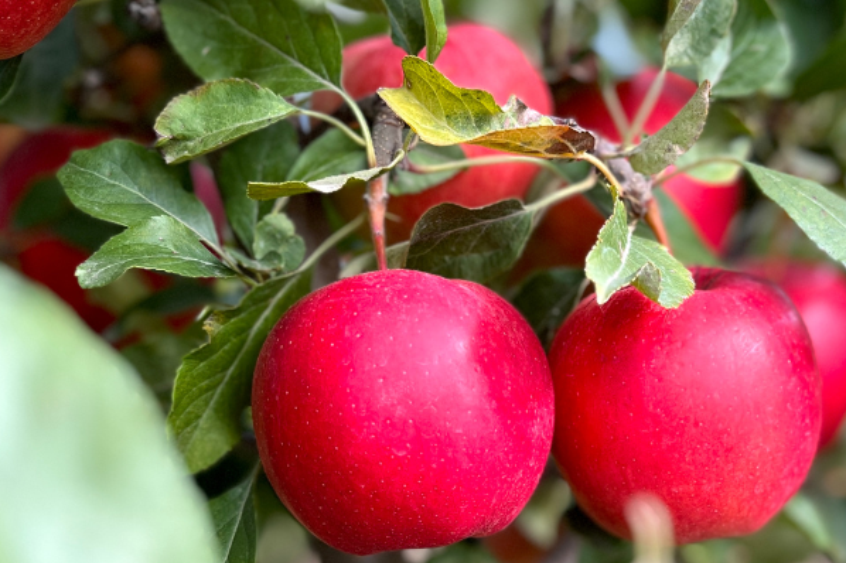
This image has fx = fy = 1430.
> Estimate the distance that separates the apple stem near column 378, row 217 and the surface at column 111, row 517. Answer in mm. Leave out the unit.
148
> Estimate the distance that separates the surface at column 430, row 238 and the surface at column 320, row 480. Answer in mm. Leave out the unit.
74
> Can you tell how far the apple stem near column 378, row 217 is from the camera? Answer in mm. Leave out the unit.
363
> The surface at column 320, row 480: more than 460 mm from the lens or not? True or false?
false
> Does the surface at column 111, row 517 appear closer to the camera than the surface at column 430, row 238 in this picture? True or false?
true
